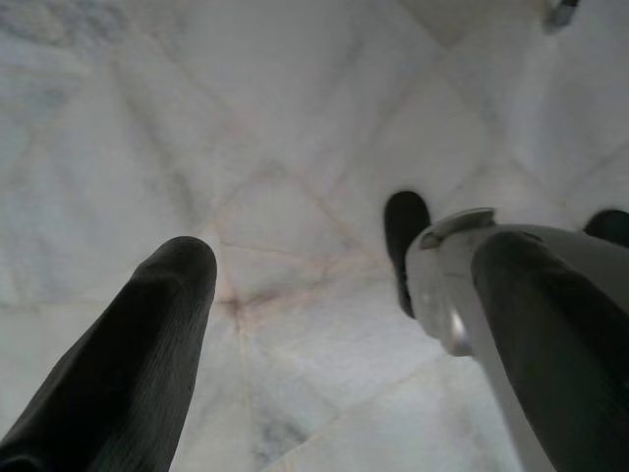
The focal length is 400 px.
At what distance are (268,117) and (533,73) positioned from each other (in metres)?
0.37

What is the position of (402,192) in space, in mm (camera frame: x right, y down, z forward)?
(123, -62, 579)

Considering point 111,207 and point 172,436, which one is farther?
point 111,207

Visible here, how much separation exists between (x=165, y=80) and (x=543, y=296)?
2.055ft

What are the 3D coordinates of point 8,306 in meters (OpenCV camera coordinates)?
(-0.512, 0.118, 0.659)

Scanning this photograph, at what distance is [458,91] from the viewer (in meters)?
0.56

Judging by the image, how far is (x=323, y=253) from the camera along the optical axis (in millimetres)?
600

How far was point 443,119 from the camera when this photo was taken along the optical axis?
563 millimetres

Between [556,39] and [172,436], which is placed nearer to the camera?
[172,436]

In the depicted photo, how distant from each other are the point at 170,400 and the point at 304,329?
557 mm

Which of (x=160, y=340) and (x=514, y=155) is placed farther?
(x=514, y=155)

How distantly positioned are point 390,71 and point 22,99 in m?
0.56

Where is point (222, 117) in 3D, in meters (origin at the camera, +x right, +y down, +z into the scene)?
(-0.140, -0.173, 0.589)

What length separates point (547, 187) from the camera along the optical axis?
0.56 m

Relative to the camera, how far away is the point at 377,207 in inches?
23.03

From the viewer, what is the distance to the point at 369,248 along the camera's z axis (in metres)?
0.59

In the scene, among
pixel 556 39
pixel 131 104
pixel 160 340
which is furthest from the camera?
pixel 131 104

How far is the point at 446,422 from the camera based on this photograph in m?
0.61

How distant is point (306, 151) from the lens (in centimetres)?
58.6

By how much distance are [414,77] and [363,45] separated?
0.277 ft

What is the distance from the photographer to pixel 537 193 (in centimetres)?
56.6

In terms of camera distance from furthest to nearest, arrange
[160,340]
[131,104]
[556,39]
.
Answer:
1. [131,104]
2. [556,39]
3. [160,340]

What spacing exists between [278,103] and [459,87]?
0.840ft
